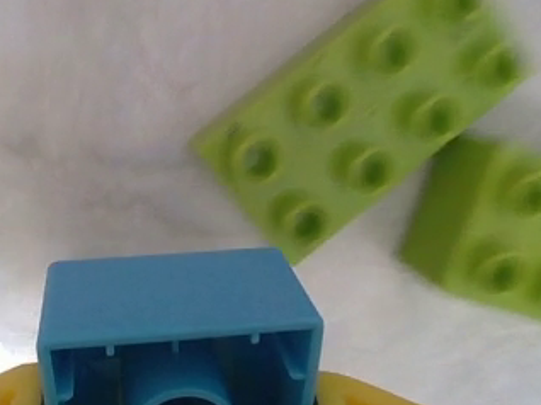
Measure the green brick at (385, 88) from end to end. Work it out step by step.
Actual size ≈ 6.2 cm
Opposite edges: (240, 204), (492, 4)
Size in the image = √((492 − 240)² + (204 − 4)²) = 322 px
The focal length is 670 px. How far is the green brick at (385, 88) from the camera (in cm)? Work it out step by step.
Distance = focal length × actual size / size in the image = 670 × 6.2 / 322 = 12.9 cm
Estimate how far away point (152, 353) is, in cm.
7.6
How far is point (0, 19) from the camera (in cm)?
12.2
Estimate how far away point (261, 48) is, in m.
0.13
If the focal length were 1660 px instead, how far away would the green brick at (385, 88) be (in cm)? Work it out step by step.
Distance = focal length × actual size / size in the image = 1660 × 6.2 / 322 = 32.0 cm
